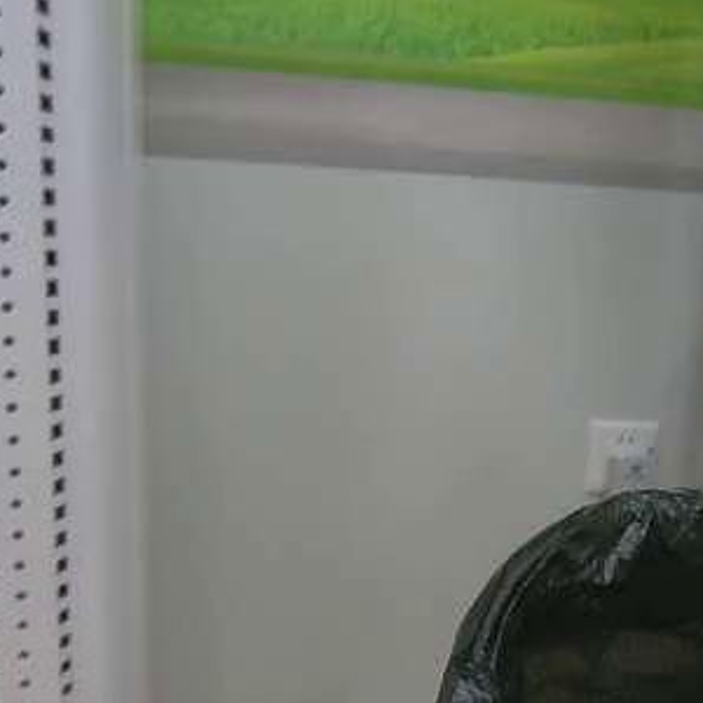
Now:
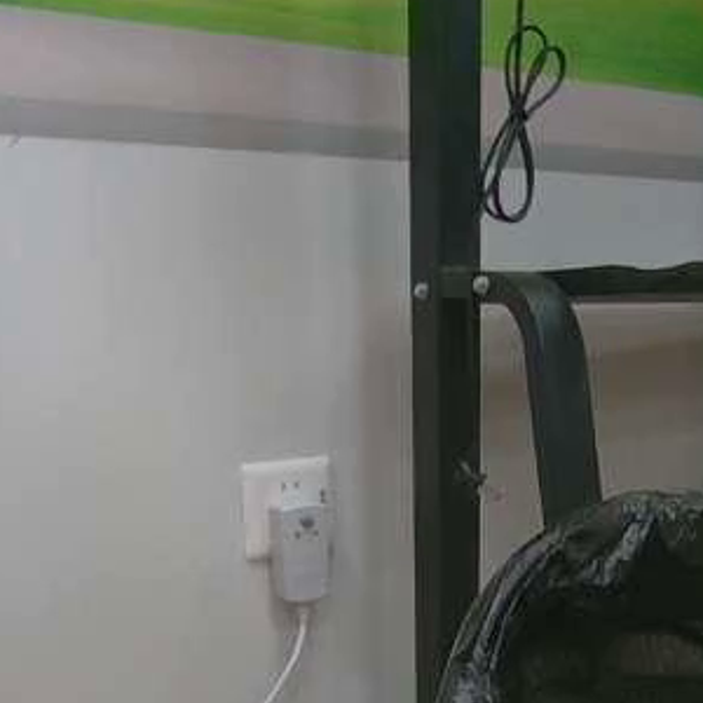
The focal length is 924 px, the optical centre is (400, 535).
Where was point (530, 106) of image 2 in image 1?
out of view
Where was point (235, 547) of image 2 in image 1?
[578, 481]
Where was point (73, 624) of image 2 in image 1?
[458, 518]
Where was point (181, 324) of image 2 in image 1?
[563, 312]
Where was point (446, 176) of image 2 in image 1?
out of view
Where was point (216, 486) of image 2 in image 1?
[571, 433]
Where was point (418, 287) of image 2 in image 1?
out of view
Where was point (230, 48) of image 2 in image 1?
[627, 113]
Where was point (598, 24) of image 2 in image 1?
out of view
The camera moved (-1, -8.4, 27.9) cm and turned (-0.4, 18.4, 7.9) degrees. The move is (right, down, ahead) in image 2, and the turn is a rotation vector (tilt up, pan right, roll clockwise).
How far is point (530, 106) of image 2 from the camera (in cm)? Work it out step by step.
Match in image 1: out of view, so can't triangulate
Depth by eye: about 85.0 cm
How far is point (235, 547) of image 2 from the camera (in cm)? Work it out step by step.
Match in image 1: (578, 481)
Lens distortion: small
With the camera's turn undone = (578, 481) rotated by (0.4, -18.4, -7.9) degrees = (270, 472)
Shift in y = 472 - 547 = -75 px
Pixels from centre = 472 - 535 = -63 px
Depth = (focal length * move down - pixels from centre * move ahead) / shift = (924 * (-8.4) - (-63) * 27.9) / (-75) = (-7761.6 - (-1757.7)) / (-75) = -6003.9 / (-75) = 80.1 cm
